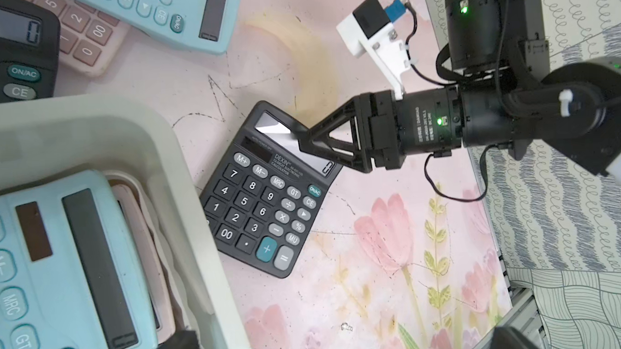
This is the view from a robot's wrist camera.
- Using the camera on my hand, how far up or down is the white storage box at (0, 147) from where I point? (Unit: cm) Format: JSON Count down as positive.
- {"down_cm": -3.1}
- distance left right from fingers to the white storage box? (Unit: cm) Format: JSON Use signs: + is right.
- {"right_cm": -16.4}
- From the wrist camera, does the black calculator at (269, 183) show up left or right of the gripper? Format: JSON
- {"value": "left"}
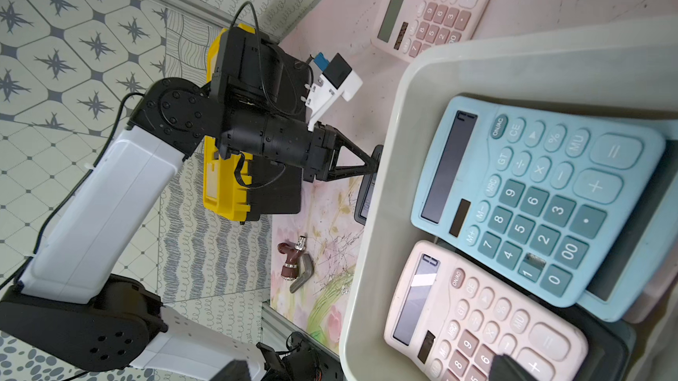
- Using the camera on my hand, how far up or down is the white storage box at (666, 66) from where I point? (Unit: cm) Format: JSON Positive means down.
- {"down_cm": -9.4}
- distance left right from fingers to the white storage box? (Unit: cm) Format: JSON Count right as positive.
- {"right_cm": 13.9}
